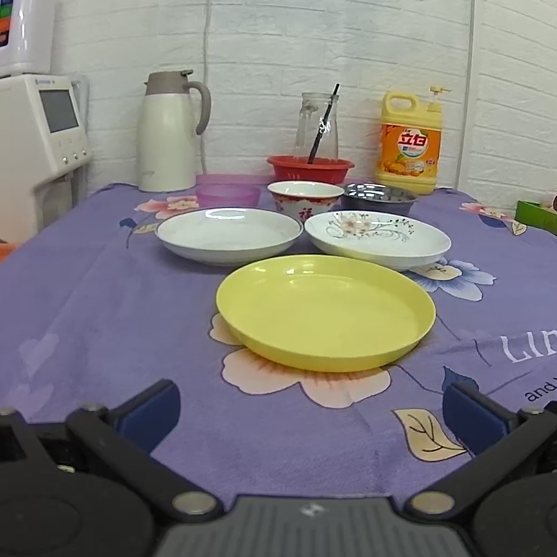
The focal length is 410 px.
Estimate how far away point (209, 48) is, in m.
0.79
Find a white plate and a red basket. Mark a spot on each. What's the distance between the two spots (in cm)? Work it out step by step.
White plate: pixel (395, 242), depth ≈ 52.8 cm
Red basket: pixel (289, 168), depth ≈ 77.9 cm
Difference in the image plane ≈ 23.5 cm
Depth difference = 77.9 − 52.8 = 25.1 cm
Distance = √(difference in the image plane² + depth difference²) = √(23.5² + 25.1²) = 34.4 cm
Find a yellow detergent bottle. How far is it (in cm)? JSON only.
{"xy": [410, 123], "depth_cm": 84.2}
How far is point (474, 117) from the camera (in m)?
0.96
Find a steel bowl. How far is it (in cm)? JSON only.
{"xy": [380, 203], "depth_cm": 58.3}
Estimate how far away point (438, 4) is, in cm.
82.5
